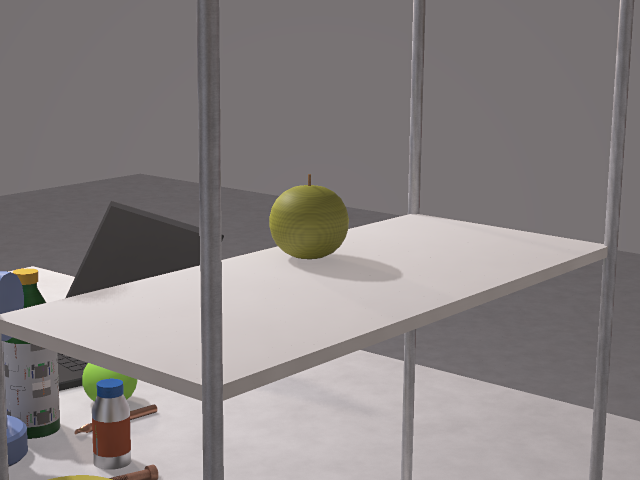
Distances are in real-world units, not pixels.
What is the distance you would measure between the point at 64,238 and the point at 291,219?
4899mm

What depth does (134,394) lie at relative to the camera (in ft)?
5.10

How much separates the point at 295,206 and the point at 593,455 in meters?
0.39

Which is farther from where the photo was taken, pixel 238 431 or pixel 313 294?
pixel 238 431

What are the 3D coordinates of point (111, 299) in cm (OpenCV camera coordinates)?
(-15.5, 4.4, 85.5)

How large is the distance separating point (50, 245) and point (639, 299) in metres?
2.75

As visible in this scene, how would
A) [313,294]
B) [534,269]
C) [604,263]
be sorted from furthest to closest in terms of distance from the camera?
[604,263]
[534,269]
[313,294]

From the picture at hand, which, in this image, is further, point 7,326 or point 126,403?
point 126,403

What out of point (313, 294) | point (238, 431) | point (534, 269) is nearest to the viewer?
point (313, 294)

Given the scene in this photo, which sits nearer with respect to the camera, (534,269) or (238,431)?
(534,269)

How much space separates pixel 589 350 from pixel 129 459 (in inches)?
115.56

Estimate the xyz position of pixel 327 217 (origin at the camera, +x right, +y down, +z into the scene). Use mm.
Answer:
(6, -19, 955)

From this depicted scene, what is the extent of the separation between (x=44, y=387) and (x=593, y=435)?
66.8 cm

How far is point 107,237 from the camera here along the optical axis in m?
1.89

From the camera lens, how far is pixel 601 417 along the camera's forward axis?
1.08 metres

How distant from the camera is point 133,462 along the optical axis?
133.4cm

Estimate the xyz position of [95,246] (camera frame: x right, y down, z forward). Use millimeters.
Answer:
(-373, 11, 1909)

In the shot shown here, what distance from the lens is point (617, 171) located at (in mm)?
1028

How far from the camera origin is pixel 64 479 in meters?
1.17

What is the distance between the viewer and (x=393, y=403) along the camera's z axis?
152.9cm

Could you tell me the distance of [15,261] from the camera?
5.22 m

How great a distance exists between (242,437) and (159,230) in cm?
49.0

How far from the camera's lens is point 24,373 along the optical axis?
1.38 m
